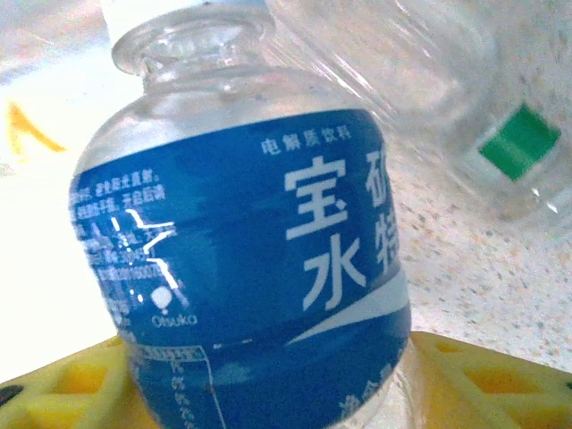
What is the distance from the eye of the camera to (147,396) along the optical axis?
0.064 m

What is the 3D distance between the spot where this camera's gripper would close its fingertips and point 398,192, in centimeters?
12.0

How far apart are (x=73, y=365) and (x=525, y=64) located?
0.704 feet

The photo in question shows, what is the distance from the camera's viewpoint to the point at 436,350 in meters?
0.076

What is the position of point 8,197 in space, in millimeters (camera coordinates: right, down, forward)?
(-207, -15, 257)

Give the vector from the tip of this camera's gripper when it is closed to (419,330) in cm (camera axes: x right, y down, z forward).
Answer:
(7.0, 2.6, 9.4)

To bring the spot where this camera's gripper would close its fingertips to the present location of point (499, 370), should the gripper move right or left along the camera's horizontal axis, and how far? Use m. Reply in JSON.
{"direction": "right", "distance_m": 0.041}

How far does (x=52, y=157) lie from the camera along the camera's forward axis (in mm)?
176

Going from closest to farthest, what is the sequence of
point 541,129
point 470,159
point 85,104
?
point 541,129 < point 85,104 < point 470,159

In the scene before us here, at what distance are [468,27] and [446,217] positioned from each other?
96 millimetres

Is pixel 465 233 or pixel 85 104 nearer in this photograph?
pixel 85 104

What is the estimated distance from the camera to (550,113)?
16.7 centimetres

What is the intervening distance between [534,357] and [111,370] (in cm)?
19.5

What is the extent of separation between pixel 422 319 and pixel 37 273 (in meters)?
0.264

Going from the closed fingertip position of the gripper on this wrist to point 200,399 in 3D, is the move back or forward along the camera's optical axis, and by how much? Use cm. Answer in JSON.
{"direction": "back", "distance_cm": 3.9}

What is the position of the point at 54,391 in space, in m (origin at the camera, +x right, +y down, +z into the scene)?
(-0.042, 0.031, 0.062)

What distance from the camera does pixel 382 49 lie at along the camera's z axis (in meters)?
0.185

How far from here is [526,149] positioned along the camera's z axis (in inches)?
5.07

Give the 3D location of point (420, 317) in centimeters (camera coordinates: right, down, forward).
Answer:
(7.2, 5.4, 18.7)

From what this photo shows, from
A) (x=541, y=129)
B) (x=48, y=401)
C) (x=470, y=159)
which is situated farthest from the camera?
(x=470, y=159)

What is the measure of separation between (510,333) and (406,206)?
8.3cm

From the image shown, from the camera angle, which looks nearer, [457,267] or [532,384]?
[532,384]

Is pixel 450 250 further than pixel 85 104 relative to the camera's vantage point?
Yes

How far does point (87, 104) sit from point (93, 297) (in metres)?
0.145

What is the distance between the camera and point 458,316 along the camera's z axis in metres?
0.182

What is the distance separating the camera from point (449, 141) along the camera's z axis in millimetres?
179

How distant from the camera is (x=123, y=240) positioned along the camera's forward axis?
2.18 inches
